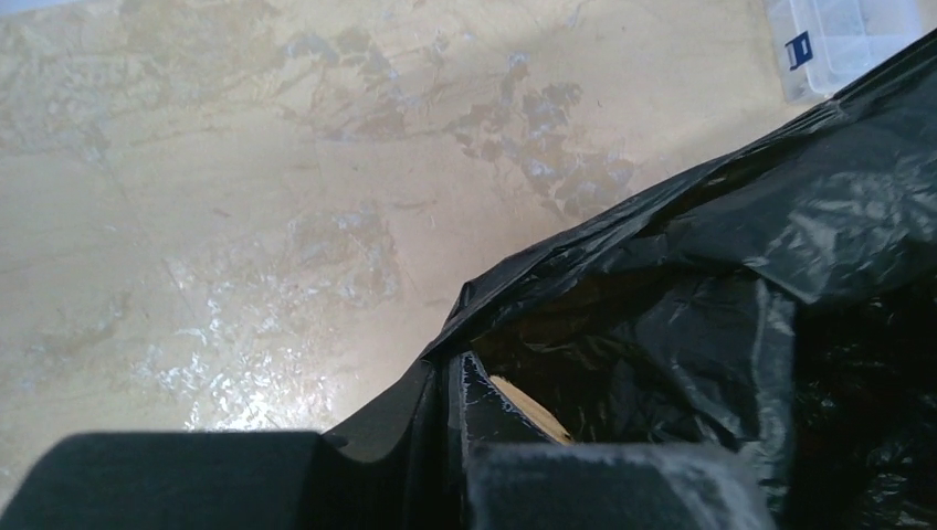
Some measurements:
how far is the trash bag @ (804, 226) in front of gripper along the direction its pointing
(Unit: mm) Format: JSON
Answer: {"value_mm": 12}
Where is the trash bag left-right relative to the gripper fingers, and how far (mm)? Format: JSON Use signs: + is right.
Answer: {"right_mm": 97}
